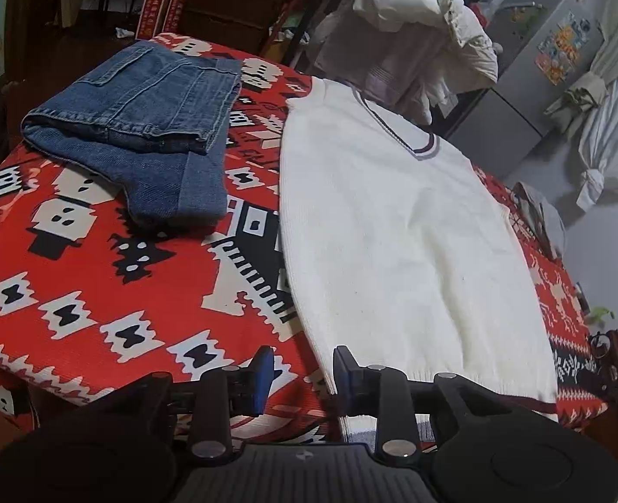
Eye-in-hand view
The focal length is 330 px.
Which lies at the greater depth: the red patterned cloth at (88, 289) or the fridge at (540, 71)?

fridge

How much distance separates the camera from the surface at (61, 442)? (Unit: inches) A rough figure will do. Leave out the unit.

2

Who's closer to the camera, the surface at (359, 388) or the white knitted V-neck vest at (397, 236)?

surface at (359, 388)

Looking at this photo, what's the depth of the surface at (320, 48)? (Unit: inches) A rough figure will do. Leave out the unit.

35

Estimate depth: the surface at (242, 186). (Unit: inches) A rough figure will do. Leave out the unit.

11

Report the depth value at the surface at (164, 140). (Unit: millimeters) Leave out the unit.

238

